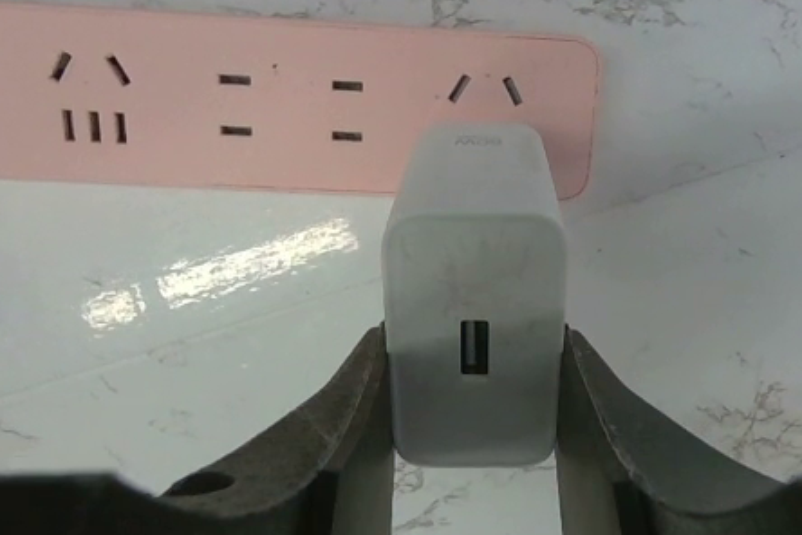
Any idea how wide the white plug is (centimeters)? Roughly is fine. 3 cm
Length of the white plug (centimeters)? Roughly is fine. 7 cm
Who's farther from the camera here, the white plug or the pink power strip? The pink power strip
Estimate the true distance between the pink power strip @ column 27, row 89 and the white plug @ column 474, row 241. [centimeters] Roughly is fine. 13 cm
